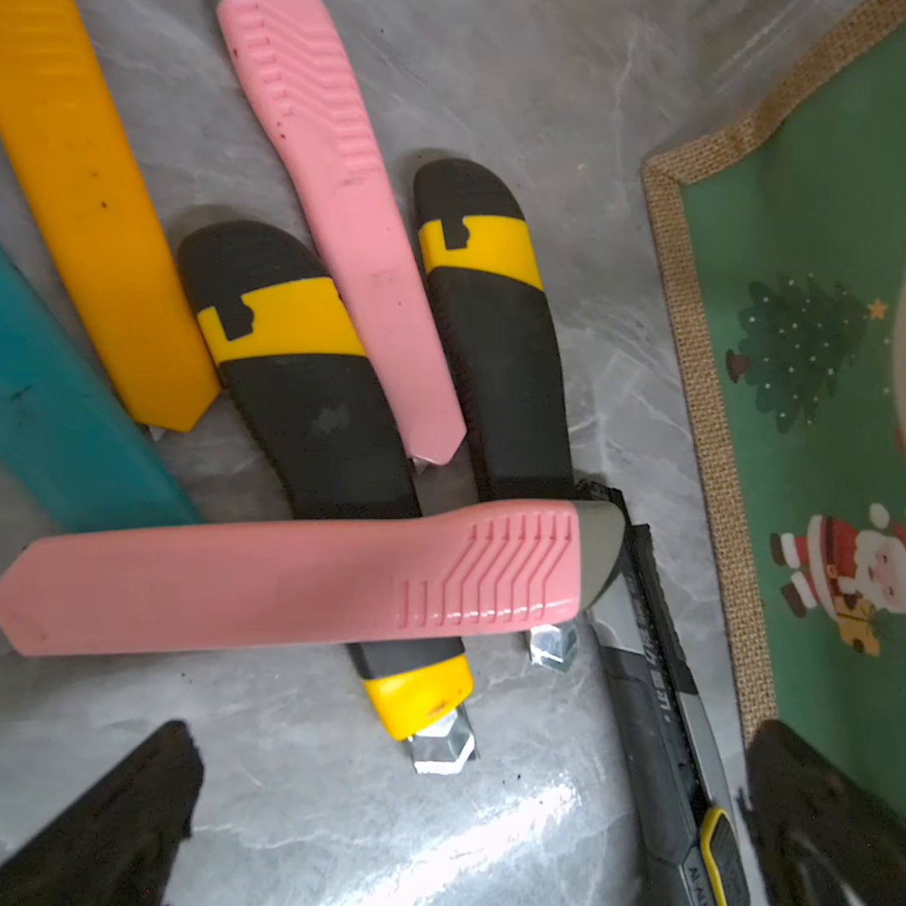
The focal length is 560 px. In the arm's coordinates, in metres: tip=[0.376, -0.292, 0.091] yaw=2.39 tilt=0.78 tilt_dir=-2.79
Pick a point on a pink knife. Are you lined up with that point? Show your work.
Pink knife: at (287, 53)
Where the gripper would land if lowered straight down: (371, 685)
Error right in the image: about -0.034 m
Error up in the image: about 0.173 m
Image right, in the arm's axes = (cos(yaw), sin(yaw)) = (cos(2.39), sin(2.39)) = (-0.731, 0.683)
Image up, in the arm's axes = (-sin(yaw), cos(yaw)) = (-0.683, -0.731)
Move = error right * image right + error up * image up = -0.034 * (-0.731, 0.683) + 0.173 * (-0.683, -0.731) = (-0.093, -0.150) m
Goal = tip + move = (0.376, -0.292) + (-0.093, -0.150) = (0.283, -0.442) m
Distance to move = sqrt((-0.093)^2 + (-0.150)^2) = 0.176 m
Lined up (within 0.02 m)? 0.176 >= 0.02, so no
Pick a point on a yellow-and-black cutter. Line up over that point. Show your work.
Yellow-and-black cutter: at (299, 378)
Where the gripper would land if lowered straight down: (371, 685)
Error right in the image: about -0.025 m
Error up in the image: about 0.078 m
Image right, in the arm's axes = (cos(yaw), sin(yaw)) = (cos(2.39), sin(2.39)) = (-0.731, 0.683)
Image up, in the arm's axes = (-sin(yaw), cos(yaw)) = (-0.683, -0.731)
Move = error right * image right + error up * image up = -0.025 * (-0.731, 0.683) + 0.078 * (-0.683, -0.731) = (-0.035, -0.074) m
Goal = tip + move = (0.376, -0.292) + (-0.035, -0.074) = (0.341, -0.366) m
Distance to move = sqrt((-0.035)^2 + (-0.074)^2) = 0.082 m
Already lined up (within 0.02 m)? 0.082 >= 0.02, so no
